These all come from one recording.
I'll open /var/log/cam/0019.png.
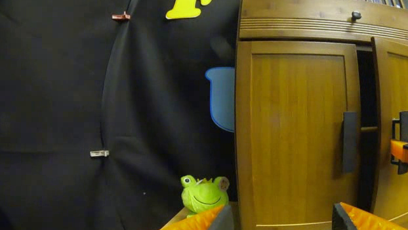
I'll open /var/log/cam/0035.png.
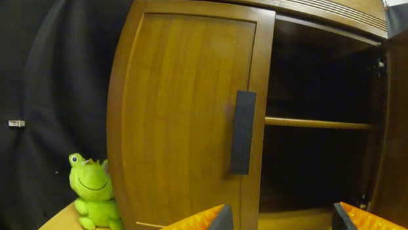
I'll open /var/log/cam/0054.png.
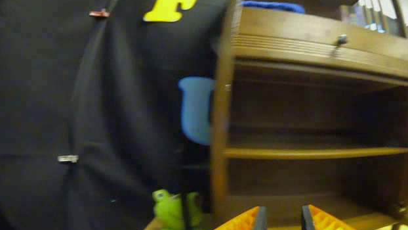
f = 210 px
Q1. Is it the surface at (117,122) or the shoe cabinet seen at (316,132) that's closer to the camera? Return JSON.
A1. {"result": "shoe cabinet seen at (316,132)"}

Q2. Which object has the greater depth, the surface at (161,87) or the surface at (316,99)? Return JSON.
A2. {"result": "surface at (161,87)"}

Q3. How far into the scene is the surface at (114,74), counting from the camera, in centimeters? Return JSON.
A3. {"result_cm": 89.8}

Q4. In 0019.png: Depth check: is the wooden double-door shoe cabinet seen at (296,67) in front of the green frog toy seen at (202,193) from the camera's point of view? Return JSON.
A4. {"result": true}

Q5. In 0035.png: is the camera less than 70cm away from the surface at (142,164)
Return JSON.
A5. {"result": true}

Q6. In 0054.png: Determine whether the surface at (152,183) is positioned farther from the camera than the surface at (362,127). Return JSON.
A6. {"result": true}

